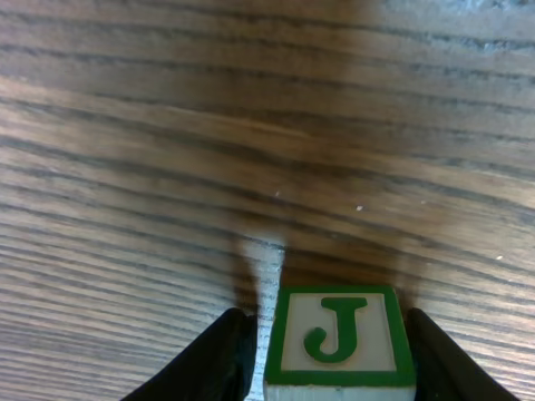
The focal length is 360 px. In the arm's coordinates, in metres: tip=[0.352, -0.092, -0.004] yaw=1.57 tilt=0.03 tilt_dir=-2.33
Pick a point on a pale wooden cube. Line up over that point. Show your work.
Pale wooden cube: pixel (340, 352)
Spot straight below the gripper: (312, 316)
Offset right in the image ≈ 0.006 m
Offset up in the image ≈ 0.011 m (as if seen from straight overhead; perspective puts the point's pixel below the landing spot)
Image right, in the arm's axes = (cos(yaw), sin(yaw)) = (cos(1.57), sin(1.57)) = (0.001, 1.000)
Image up, in the arm's axes = (-sin(yaw), cos(yaw)) = (-1.000, 0.001)
Move = offset right × image right + offset up × image up = 0.006 × (0.001, 1.000) + 0.011 × (-1.000, 0.001) = (-0.011, 0.006) m
New position = tip + move = (0.352, -0.092) + (-0.011, 0.006) = (0.341, -0.086) m
Distance to move = √((-0.011)² + 0.006²) = 0.013 m
Lined up before the move (within 0.02 m)? 0.013 < 0.02, so yes
